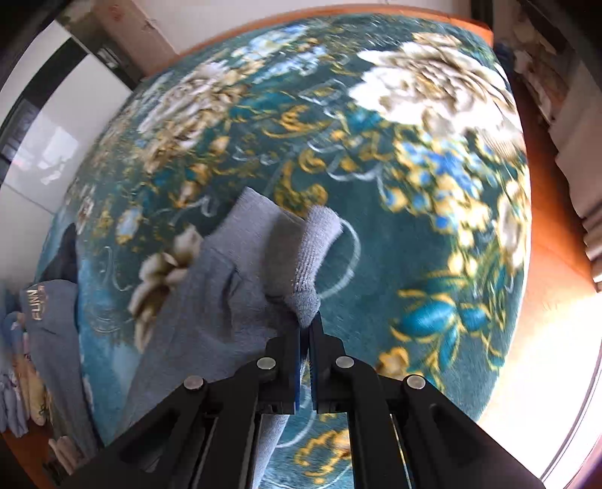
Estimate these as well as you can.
Need depth of the spot at <371, 224> from the camera. Answer: 161mm.
Which one's further back, the spot at <247, 140> or the spot at <288, 360>? Answer: The spot at <247, 140>.
How far off is the spot at <251, 374> from the spot at <247, 140>? Answer: 241mm.
Would the spot at <360, 280> be more than 400mm from the camera in this shot? Answer yes or no. Answer: No.
Measure how far the spot at <371, 224> and the spot at <288, 360> are from each other. Answer: 116mm.
